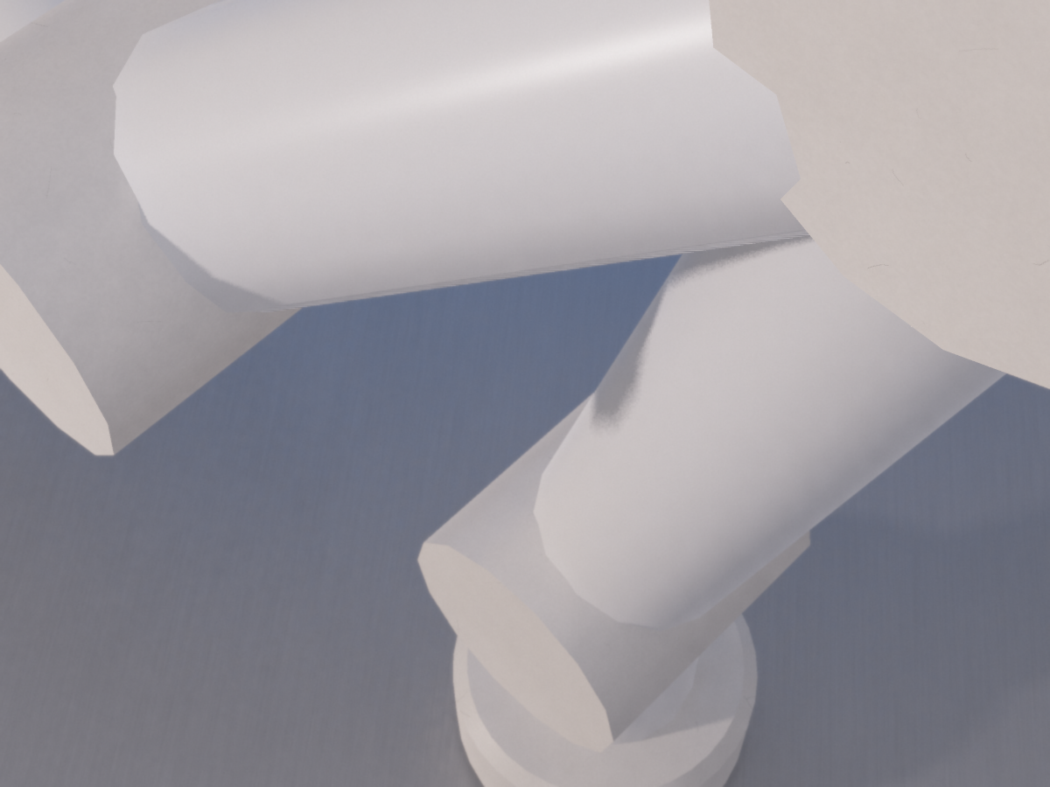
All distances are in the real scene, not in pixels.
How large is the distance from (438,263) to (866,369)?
0.059 metres

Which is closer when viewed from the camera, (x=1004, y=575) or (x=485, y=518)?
(x=485, y=518)

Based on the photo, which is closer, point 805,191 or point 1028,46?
point 1028,46

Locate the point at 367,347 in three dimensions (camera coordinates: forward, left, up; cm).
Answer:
(55.1, 5.2, 1.5)

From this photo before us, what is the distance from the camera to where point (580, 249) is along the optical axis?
0.214m

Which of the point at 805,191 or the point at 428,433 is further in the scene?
the point at 428,433

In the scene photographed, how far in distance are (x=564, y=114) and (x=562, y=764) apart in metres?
0.277

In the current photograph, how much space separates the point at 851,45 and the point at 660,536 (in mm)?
157

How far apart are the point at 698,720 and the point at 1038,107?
0.315 metres

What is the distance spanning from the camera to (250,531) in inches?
20.29

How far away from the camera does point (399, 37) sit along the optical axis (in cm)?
21.1

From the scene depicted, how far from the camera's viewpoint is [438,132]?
0.682ft

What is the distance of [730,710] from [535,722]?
2.06 inches

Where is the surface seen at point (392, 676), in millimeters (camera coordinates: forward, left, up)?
(490, 39, -83)

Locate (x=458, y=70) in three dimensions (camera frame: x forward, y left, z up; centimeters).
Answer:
(20.3, 0.8, 3.9)

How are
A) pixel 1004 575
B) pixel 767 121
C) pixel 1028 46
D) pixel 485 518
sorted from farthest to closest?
pixel 1004 575 > pixel 485 518 > pixel 767 121 > pixel 1028 46

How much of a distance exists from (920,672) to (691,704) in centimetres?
8.2

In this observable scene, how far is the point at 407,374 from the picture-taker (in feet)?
1.788

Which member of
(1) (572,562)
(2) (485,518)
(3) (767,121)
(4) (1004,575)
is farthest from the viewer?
(4) (1004,575)

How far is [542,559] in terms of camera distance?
1.191 ft

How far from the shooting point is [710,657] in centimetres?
45.5

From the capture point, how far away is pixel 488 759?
17.49 inches

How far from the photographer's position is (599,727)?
0.375 meters
